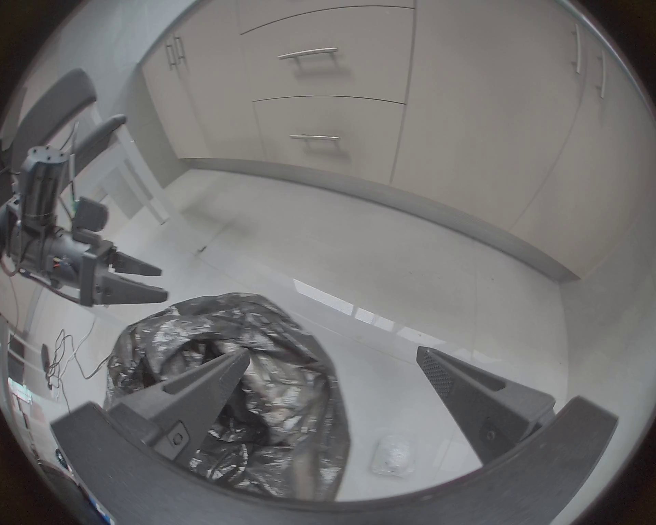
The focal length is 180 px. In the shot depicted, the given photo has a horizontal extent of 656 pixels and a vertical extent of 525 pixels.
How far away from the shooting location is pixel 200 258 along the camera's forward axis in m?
0.48

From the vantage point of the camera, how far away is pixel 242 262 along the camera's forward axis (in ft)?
1.54

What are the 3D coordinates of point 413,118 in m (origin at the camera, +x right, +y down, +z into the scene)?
(0.192, -0.324, 0.303)

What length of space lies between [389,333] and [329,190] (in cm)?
52.9

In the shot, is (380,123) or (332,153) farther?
(332,153)

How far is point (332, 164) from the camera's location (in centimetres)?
49.9

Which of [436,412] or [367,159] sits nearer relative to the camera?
[436,412]

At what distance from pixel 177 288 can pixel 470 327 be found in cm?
79.9

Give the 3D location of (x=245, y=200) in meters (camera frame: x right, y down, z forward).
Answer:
(-0.323, -0.247, 0.637)

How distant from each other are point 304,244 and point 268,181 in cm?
41.9

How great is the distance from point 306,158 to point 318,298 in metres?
0.43

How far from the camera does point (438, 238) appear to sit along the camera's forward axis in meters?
0.50

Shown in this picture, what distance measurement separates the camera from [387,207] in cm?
58.2

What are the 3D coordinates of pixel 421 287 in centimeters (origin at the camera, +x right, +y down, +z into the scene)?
(23.6, 6.1, 41.0)

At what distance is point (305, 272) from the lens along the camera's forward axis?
0.45m

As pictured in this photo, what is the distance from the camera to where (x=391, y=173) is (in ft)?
1.44

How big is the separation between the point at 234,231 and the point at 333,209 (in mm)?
338

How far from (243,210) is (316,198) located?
0.27 metres

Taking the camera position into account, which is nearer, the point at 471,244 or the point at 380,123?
the point at 380,123

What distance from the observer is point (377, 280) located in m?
0.43

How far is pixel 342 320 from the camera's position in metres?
0.37

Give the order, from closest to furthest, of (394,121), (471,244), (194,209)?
(394,121)
(471,244)
(194,209)

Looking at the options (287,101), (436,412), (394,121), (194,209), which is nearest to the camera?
(436,412)
